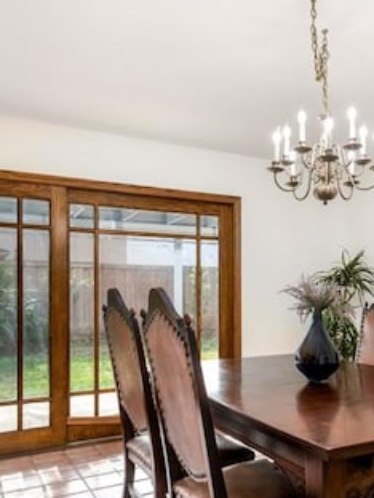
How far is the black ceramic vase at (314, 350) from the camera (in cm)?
205.5
